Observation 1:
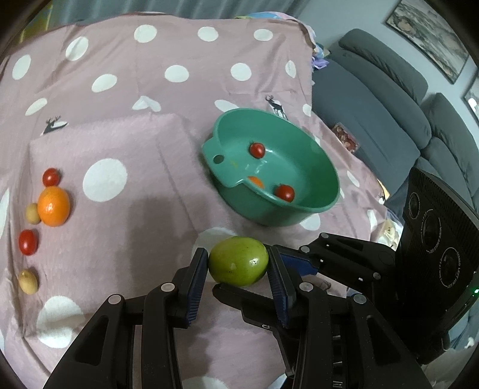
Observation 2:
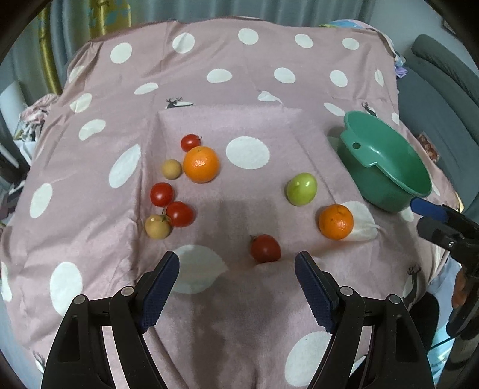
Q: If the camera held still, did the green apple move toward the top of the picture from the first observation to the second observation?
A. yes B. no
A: A
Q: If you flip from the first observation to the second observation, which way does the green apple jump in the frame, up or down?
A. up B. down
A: A
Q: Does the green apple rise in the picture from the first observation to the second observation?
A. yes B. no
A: A
